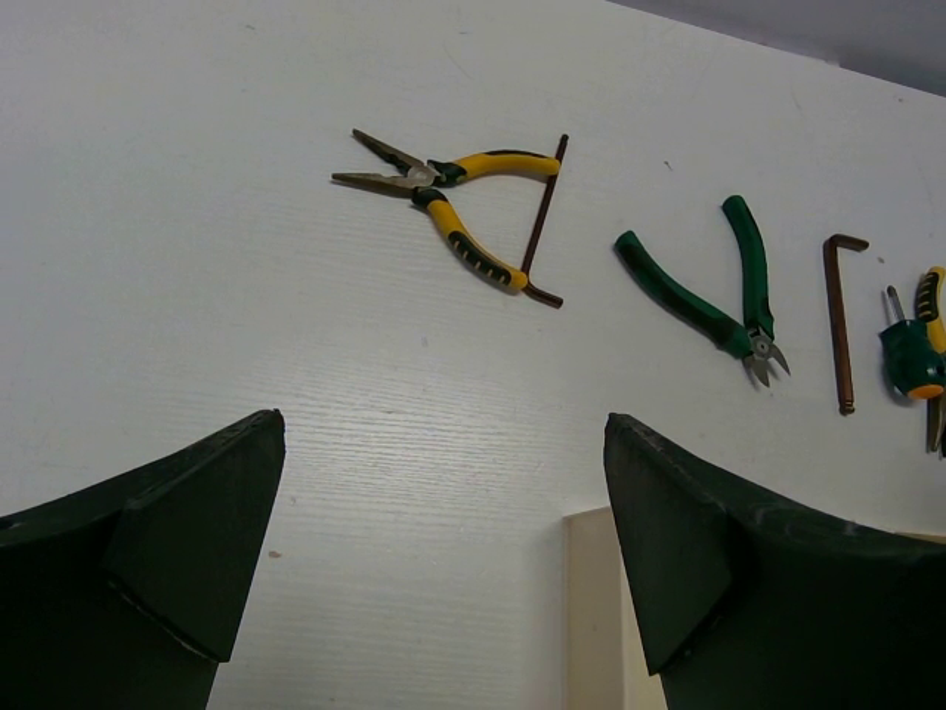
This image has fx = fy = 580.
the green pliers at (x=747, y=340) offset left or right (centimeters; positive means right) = +20.9
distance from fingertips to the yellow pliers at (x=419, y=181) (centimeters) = 29.1
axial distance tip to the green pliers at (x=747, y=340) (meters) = 0.193
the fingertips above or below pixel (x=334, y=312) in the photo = below
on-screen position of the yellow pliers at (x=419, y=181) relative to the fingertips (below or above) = above
